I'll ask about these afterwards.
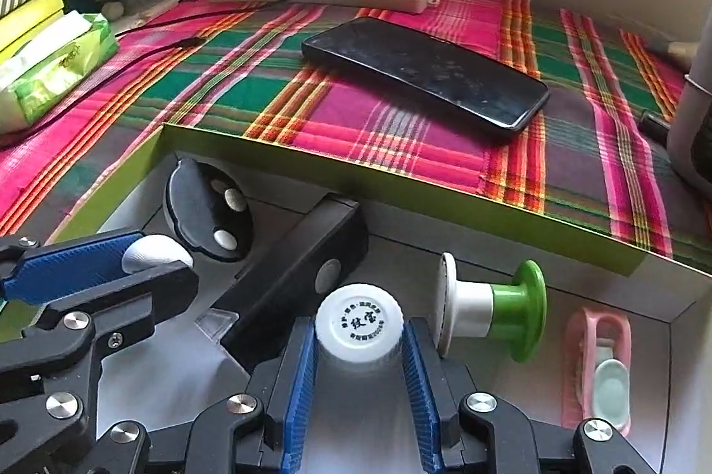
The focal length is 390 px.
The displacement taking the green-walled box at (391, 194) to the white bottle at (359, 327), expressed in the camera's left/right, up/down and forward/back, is 0.011 meters to the left, 0.041 meters down and 0.022 meters back.
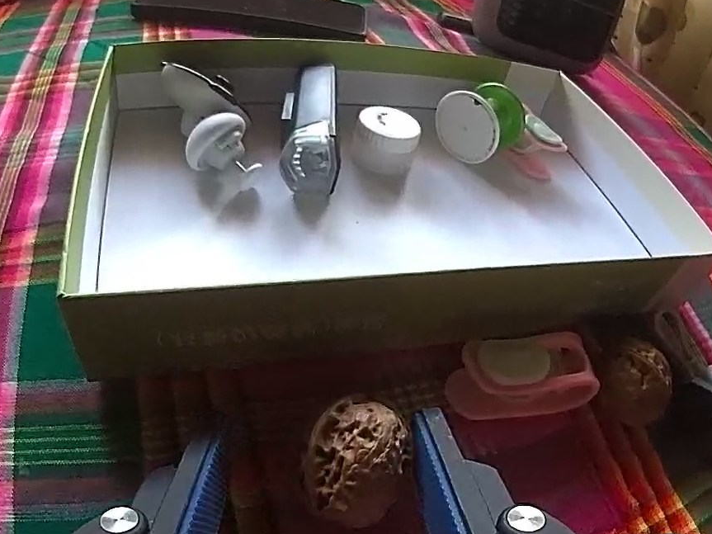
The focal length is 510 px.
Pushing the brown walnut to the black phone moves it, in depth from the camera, farther
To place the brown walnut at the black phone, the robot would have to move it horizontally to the left in the image.
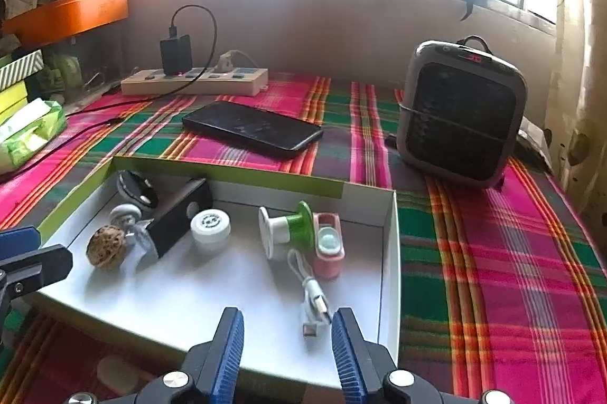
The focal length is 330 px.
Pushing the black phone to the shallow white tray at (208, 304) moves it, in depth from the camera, closer
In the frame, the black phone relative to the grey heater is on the left.
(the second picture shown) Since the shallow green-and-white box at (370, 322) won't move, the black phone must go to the right in the image to meet it.
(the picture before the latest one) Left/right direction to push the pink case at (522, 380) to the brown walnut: left.
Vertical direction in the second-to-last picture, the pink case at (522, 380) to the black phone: up.
